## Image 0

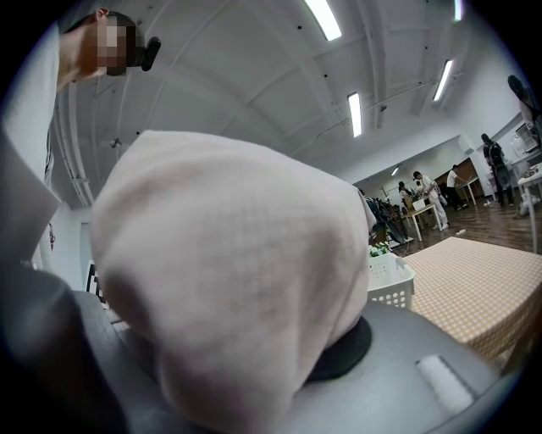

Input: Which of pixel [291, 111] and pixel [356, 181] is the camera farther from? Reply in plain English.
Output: Pixel [356, 181] is further.
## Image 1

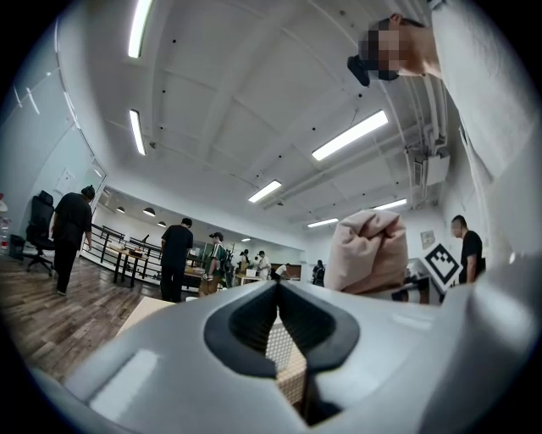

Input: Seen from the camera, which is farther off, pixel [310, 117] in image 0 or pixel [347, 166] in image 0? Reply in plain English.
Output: Looks like pixel [347, 166] in image 0.
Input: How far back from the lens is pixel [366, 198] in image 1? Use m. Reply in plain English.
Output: Close to 3.42 m.
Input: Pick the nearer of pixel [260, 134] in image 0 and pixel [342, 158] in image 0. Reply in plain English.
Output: I'd say pixel [260, 134] in image 0.
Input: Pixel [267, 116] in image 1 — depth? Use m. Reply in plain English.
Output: Its depth is about 2.05 m.
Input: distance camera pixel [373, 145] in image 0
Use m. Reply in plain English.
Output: Looks like 2.77 m.
